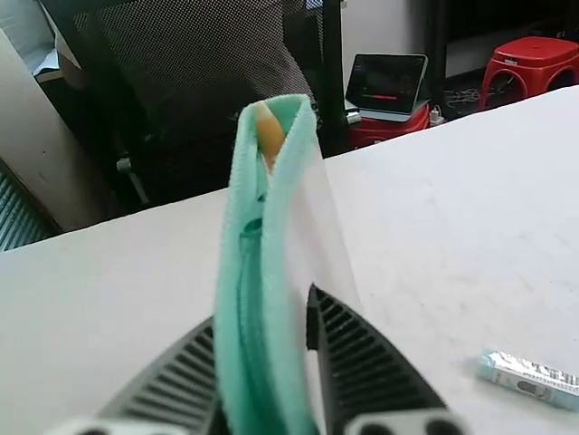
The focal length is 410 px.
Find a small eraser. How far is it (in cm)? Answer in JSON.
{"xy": [555, 387], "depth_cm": 24.5}
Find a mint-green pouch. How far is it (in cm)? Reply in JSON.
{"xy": [262, 349], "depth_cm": 9.2}
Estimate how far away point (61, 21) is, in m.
0.61
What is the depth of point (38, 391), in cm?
31.7
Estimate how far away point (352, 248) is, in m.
0.39
